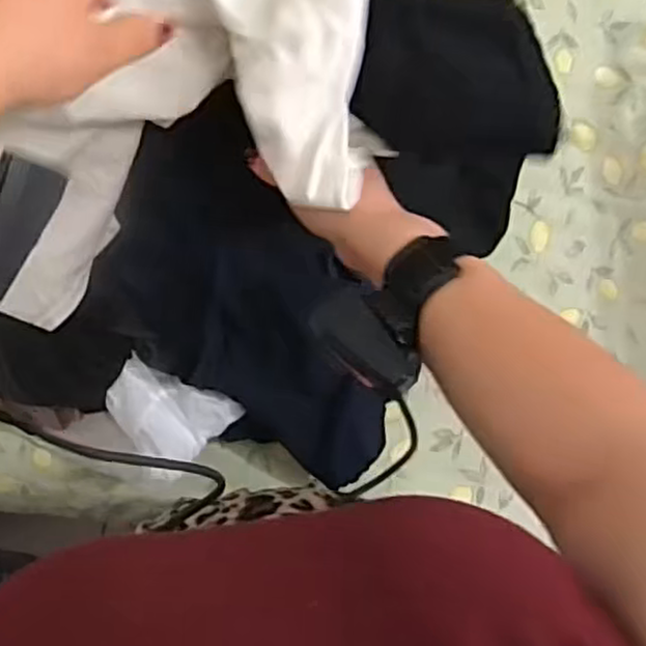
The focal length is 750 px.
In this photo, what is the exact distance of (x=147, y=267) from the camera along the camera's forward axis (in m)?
0.645

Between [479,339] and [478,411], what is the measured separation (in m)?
0.037

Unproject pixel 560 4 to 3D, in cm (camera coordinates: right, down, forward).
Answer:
(23.5, -31.6, 80.0)

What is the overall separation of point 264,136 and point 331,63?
0.055 m

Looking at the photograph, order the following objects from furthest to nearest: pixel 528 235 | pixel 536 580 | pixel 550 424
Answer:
1. pixel 528 235
2. pixel 550 424
3. pixel 536 580

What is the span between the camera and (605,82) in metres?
0.805

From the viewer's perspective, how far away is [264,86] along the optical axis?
44.8 cm

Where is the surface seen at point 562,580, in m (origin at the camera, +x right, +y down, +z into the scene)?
(0.082, 0.089, 0.261)

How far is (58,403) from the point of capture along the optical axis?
2.170 ft

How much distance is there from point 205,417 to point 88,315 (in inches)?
5.62

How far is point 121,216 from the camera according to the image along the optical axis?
0.626 metres

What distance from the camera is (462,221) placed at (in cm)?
76.3

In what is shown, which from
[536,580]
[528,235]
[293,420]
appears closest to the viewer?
[536,580]

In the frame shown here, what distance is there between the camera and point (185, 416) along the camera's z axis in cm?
68.1

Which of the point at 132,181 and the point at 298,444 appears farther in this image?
the point at 298,444

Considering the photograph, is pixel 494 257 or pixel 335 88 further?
pixel 494 257

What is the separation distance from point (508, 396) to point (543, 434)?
0.028 metres

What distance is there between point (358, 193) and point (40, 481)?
463mm

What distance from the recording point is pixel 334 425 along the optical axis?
0.691 m

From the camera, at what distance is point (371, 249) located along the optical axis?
0.458 metres

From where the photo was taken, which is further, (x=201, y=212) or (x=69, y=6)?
(x=201, y=212)

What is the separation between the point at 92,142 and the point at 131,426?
25.4 cm

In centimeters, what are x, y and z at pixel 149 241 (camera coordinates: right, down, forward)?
(-14.9, -7.0, 63.8)
